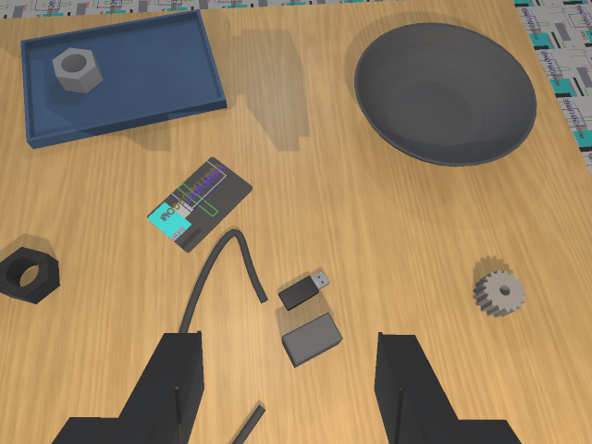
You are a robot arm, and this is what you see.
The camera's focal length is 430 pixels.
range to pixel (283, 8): 50.0 cm
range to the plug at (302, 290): 35.4 cm
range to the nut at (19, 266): 35.2 cm
